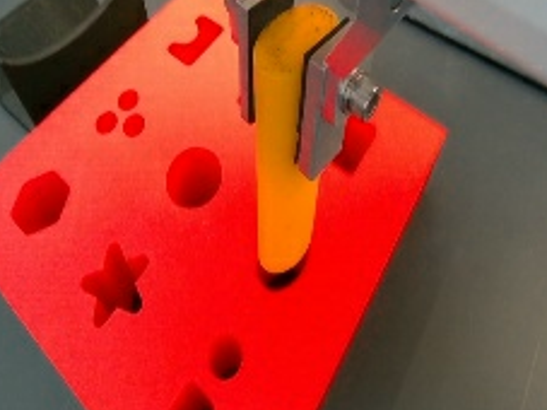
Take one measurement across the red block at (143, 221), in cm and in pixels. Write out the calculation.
Actual span ≈ 23.0 cm
Edges: (18, 148), (348, 343)
Span in pixels = sqrt((348 - 18)^2 + (343 - 148)^2) = 383 px
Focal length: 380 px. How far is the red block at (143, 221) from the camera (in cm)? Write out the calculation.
Distance from the camera = focal length * actual span / span in pixels = 380 * 23.0 / 383 = 22.8 cm
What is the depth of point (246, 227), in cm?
22.1
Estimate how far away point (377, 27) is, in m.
0.10
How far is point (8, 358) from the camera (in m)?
0.24
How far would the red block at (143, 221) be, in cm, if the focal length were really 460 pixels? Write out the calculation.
Distance from the camera = focal length * actual span / span in pixels = 460 * 23.0 / 383 = 27.6 cm
